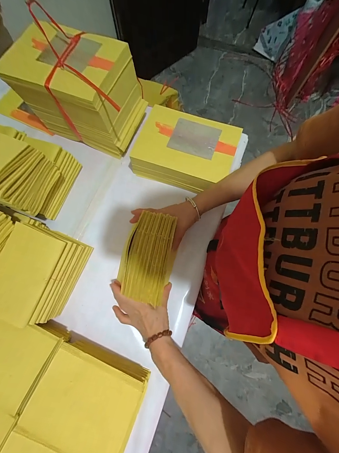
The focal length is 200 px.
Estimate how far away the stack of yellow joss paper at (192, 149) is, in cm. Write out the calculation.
Opposite edges: (134, 143), (232, 171)
Actual size ≈ 25.0 cm
Apparent size = √((232 - 134)² + (171 - 143)²) = 102 px
Depth = focal length × actual size / apparent size = 200 × 25.0 / 102 = 49.0 cm
